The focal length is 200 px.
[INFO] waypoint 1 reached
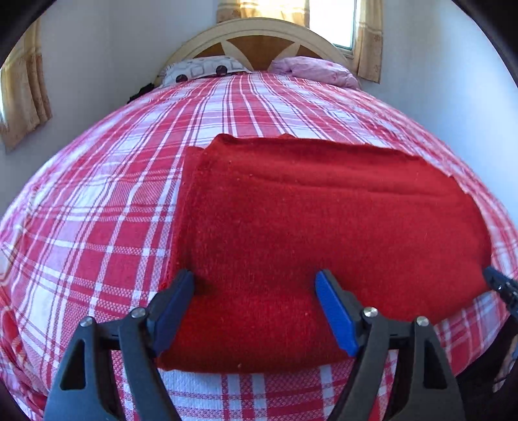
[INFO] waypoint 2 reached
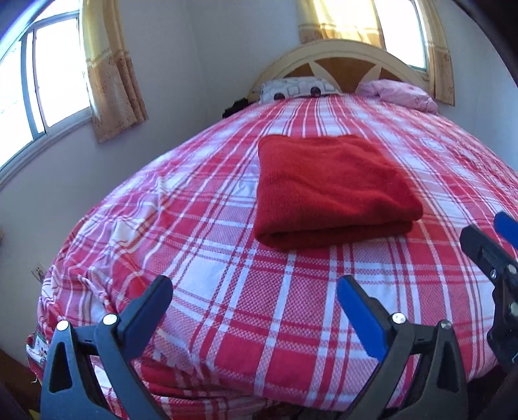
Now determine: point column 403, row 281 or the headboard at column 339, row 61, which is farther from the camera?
I think the headboard at column 339, row 61.
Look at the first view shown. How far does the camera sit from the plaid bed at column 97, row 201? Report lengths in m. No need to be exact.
About 0.21m from the camera.
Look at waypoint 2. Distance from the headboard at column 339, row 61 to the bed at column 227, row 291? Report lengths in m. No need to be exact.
Just about 2.02m.
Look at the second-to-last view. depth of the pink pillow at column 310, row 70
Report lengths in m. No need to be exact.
It's roughly 1.04m from the lens.
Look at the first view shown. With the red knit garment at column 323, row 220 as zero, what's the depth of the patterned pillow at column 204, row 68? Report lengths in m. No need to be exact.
The gap is 0.89m.
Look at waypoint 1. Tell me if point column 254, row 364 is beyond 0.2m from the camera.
no
